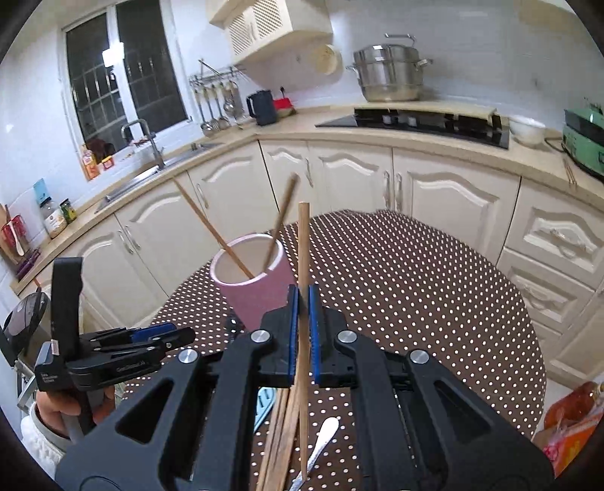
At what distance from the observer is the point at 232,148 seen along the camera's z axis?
3.765ft

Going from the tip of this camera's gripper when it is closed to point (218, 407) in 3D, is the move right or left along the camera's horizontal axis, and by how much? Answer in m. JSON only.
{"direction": "left", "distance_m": 0.023}

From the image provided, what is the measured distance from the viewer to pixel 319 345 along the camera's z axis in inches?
3.06

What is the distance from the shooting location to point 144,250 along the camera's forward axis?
986mm

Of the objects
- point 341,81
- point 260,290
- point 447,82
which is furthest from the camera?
point 341,81

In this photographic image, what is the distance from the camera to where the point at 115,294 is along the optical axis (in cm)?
92.2

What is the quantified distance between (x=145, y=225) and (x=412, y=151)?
117.2 cm

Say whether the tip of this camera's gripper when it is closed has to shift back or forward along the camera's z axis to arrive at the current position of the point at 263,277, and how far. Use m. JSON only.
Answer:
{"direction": "forward", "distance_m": 0.083}

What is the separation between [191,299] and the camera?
0.357m

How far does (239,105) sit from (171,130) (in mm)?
560

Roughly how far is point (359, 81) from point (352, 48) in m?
0.505

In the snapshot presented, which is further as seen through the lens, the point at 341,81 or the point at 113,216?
the point at 341,81

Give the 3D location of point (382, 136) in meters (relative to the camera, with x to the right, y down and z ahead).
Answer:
(0.249, -0.302, 0.657)

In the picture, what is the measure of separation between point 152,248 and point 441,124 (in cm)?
140.6

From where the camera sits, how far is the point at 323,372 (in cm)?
6.6

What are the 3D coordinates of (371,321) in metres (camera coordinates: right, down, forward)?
(0.083, 0.108, 0.263)

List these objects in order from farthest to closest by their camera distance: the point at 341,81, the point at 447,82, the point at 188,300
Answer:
the point at 341,81 → the point at 447,82 → the point at 188,300

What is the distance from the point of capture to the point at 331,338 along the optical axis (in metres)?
0.083

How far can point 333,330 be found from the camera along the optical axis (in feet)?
0.284

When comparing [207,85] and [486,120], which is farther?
[207,85]

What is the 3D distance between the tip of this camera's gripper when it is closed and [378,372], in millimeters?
74

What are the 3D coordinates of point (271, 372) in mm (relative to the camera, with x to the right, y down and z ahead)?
(-10, 45, 66)

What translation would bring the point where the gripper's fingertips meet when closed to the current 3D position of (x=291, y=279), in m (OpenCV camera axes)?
(-0.013, 0.013, 0.118)

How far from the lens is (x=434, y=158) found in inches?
22.12

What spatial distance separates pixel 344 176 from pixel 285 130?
0.412 m

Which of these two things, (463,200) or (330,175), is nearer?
(463,200)
